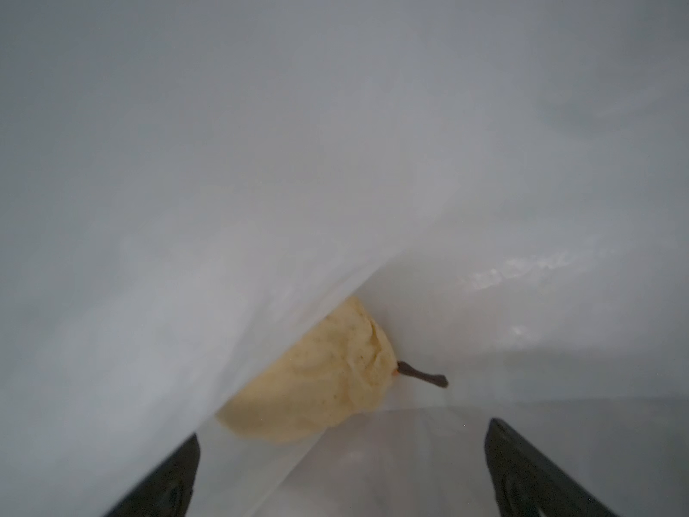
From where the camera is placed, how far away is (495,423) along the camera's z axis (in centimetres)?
9.0

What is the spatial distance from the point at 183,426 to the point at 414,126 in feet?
0.83

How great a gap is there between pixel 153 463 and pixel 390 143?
0.27 metres

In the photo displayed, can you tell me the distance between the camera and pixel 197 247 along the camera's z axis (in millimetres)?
210

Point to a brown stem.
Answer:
[423,375]

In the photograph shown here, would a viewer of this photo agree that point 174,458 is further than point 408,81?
No

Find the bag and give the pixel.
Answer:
(185,179)

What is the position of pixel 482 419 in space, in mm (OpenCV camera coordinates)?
(62, 68, 130)

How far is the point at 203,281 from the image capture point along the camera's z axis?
8.11 inches

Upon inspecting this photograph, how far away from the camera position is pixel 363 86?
0.689 feet

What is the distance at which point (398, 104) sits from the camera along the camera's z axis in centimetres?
20.3

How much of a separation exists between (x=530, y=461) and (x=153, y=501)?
0.309ft

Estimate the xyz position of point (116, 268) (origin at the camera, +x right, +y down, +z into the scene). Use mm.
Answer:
(-166, 7, 206)

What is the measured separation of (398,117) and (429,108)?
0.02 m

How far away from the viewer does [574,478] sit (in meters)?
0.11

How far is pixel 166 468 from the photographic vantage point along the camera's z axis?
0.07m

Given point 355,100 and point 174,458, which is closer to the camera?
point 174,458

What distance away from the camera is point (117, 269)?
0.21 metres
